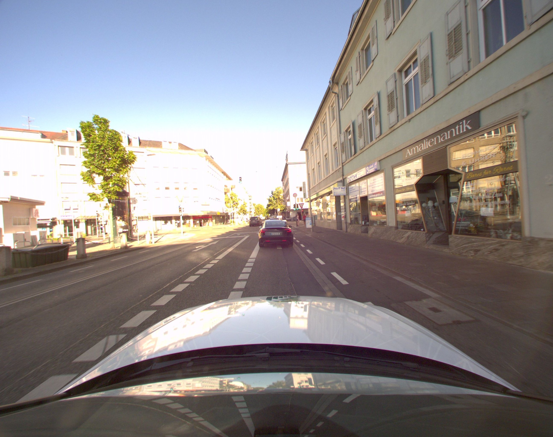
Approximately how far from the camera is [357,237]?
38.7 ft

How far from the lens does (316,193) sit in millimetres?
24489

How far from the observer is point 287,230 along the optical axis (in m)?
10.4

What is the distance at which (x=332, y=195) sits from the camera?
18.2 meters

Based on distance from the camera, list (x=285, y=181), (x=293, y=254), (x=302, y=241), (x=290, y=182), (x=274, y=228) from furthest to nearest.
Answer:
(x=285, y=181) → (x=290, y=182) → (x=302, y=241) → (x=274, y=228) → (x=293, y=254)

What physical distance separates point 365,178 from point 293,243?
18.3 ft

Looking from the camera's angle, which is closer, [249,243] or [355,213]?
[249,243]

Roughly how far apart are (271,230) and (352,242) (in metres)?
4.02

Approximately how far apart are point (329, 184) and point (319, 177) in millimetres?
4573

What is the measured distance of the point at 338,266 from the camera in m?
6.21

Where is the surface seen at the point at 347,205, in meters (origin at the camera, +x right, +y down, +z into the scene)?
(4.80, -0.81, 14.85)

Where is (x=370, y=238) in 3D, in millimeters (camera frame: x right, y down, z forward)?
(4877, 1119, 11218)

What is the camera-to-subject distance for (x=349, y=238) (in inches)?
459

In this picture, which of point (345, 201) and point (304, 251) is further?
point (345, 201)

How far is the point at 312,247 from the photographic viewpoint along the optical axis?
10.2 metres

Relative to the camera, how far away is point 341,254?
25.1 feet

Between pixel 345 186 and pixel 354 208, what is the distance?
1741 millimetres

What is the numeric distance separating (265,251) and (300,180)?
50.2 meters

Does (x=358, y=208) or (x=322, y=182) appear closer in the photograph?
(x=358, y=208)

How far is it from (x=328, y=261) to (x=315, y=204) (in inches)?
709

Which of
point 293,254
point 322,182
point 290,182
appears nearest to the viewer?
point 293,254

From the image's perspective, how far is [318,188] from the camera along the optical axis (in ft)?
76.3

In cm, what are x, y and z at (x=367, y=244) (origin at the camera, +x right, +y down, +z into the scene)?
(394, 121, 930)
